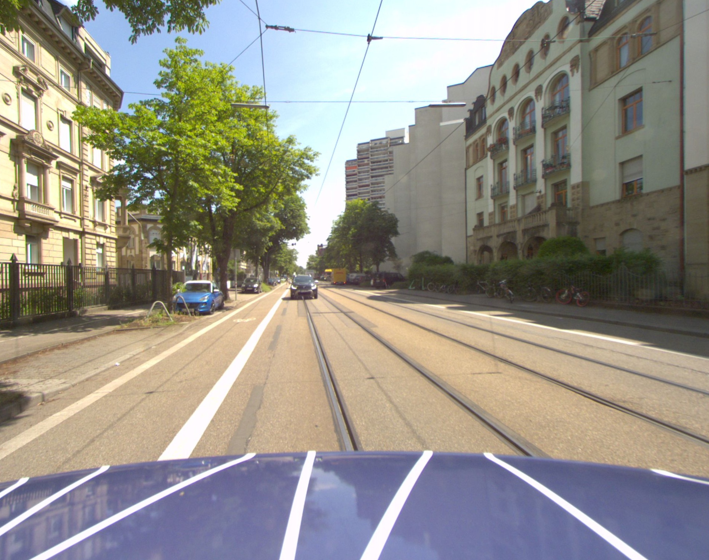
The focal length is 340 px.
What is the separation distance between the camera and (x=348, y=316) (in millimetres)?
13338

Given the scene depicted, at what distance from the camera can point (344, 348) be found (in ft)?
25.0

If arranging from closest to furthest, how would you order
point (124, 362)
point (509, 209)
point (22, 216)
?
point (124, 362), point (22, 216), point (509, 209)

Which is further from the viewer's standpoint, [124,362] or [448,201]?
[448,201]

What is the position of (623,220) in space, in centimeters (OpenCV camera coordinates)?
(1412, -318, 2043)

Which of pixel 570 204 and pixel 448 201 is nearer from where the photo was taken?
pixel 570 204

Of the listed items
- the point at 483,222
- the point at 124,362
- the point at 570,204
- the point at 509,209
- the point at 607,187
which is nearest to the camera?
the point at 124,362

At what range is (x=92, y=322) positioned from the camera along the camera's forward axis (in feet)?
36.5

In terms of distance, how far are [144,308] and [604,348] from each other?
1793 centimetres

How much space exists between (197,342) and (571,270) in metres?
15.7

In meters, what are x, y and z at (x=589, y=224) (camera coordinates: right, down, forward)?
(13.62, -3.27, 22.36)

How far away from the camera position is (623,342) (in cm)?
871

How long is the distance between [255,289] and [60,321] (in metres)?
21.0

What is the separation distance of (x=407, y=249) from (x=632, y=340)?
56436mm

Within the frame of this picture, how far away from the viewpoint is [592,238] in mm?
22369

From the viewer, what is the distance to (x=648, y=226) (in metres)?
19.2

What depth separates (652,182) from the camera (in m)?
18.9

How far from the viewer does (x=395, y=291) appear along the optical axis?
33.0 meters

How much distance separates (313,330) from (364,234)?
148 feet

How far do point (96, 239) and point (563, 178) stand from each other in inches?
1250

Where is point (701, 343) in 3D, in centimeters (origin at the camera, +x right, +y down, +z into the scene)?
(777, 144, 893)

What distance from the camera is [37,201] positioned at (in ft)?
56.5
